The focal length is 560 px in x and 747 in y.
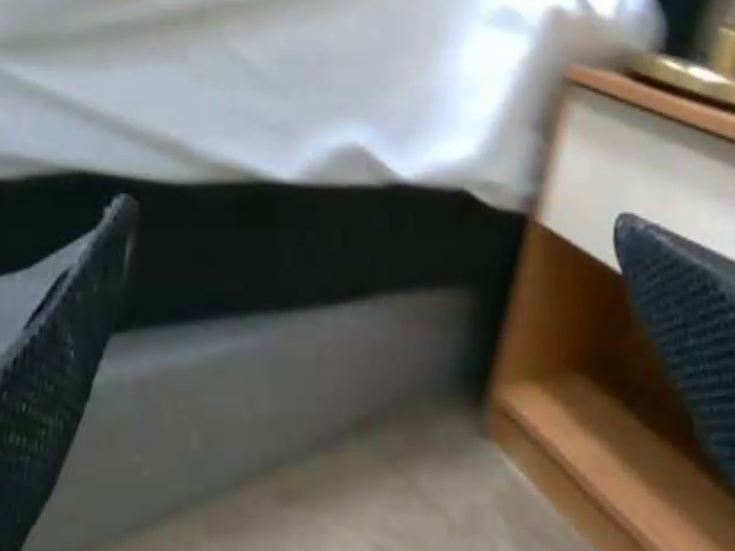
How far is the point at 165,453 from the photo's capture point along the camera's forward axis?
575 mm

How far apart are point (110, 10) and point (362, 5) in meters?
0.232

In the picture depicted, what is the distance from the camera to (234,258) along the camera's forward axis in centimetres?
55.8

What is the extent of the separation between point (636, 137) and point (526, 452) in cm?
34.8

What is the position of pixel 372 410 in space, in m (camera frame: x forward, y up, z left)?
(0.798, -0.143, -0.004)

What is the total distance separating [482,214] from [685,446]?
382mm

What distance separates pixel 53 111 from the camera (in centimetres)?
39.7

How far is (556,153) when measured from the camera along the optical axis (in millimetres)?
705

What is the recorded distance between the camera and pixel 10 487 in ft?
0.251

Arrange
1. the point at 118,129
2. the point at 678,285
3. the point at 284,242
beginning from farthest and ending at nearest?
the point at 284,242
the point at 118,129
the point at 678,285

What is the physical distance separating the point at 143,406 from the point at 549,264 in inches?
21.20

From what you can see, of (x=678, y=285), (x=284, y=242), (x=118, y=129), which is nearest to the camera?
(x=678, y=285)

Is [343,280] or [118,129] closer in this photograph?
[118,129]

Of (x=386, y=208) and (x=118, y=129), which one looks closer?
(x=118, y=129)

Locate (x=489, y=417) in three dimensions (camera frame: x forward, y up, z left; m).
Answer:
(0.838, -0.155, -0.177)

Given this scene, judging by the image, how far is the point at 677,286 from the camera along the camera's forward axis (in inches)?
4.04

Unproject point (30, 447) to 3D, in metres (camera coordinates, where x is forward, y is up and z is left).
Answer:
(0.080, -0.019, 0.050)

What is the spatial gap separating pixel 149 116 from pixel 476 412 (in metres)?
0.611

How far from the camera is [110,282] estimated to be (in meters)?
0.105

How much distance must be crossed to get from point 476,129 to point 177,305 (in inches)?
13.93

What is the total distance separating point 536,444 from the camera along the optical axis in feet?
2.545

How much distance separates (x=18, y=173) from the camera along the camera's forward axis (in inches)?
16.20
